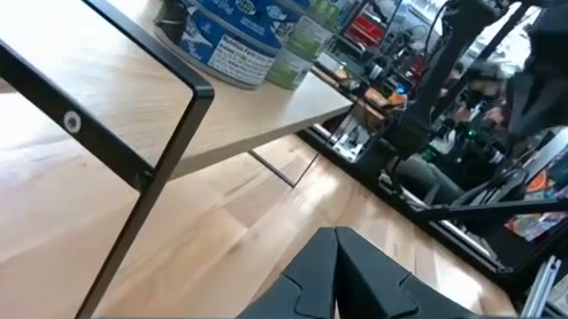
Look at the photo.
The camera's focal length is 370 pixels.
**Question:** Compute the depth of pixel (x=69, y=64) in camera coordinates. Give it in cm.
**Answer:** 15.3 cm

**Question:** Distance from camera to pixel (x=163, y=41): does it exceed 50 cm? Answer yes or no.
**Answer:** No

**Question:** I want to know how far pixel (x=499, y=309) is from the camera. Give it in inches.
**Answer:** 23.8 in

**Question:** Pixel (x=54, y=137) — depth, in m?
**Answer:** 0.346 m

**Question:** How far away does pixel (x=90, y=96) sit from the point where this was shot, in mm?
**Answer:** 142 mm

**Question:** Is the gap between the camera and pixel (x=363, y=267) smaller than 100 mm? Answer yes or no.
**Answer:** Yes

